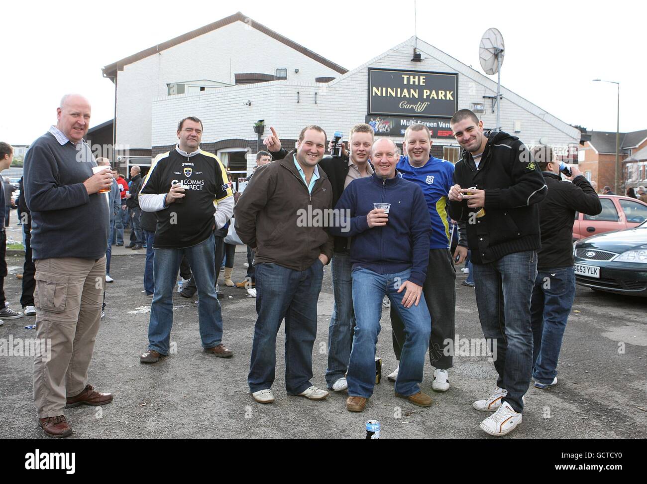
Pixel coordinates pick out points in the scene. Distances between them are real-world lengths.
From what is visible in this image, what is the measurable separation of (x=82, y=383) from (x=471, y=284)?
6.75 meters

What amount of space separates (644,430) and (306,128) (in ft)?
10.6

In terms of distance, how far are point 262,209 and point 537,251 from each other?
6.70 feet

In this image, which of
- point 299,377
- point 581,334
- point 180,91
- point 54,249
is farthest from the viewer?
point 180,91

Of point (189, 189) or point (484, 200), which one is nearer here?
point (484, 200)

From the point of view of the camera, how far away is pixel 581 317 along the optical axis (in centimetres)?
686

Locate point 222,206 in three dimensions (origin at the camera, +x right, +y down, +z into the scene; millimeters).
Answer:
(-1036, -359, 5305)

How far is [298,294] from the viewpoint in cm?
410

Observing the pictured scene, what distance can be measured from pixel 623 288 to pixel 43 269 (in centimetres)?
737

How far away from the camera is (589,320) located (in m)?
6.71

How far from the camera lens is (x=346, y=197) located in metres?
4.11

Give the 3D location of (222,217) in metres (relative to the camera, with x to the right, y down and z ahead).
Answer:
(-1.02, -0.24, 5.25)

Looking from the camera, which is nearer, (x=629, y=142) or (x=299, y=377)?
(x=299, y=377)

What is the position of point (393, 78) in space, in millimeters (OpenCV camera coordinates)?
(2469, -5772, 18312)

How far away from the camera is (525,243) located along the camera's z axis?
11.9ft

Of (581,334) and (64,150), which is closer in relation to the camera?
(64,150)

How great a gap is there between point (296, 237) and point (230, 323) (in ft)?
9.27

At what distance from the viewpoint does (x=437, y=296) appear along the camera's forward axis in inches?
165

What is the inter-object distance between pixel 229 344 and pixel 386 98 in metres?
14.6

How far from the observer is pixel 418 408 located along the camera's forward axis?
3.92m

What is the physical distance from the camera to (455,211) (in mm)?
3947

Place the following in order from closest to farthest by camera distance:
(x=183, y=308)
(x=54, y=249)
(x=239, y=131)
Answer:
(x=54, y=249)
(x=183, y=308)
(x=239, y=131)
